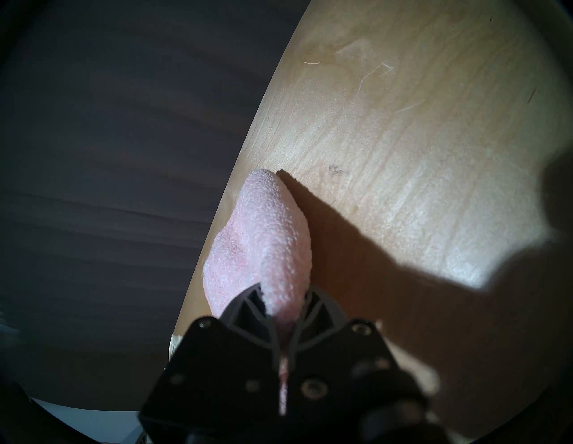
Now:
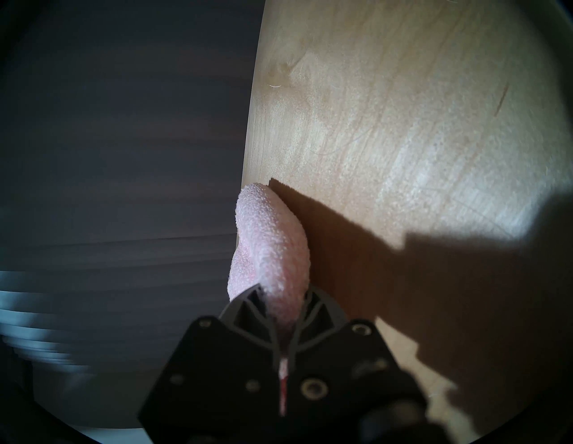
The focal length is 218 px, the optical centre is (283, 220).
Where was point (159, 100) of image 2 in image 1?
[159, 64]
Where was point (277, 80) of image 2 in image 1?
[316, 58]
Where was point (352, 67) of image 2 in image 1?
[410, 54]
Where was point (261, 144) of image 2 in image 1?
[278, 116]
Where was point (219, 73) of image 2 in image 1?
[228, 55]
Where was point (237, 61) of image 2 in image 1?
[249, 50]
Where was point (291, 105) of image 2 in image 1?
[329, 80]
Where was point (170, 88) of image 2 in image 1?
[175, 55]
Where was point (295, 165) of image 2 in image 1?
[322, 133]
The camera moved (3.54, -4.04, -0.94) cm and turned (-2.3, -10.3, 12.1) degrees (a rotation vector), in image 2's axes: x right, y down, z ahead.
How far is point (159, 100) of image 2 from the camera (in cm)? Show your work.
In image 1: (159, 64)
Lens distortion: too large to triangulate
Depth: about 64.2 cm
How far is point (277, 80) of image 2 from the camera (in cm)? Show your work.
In image 1: (316, 58)
Lens distortion: too large to triangulate
Depth: about 18.5 cm
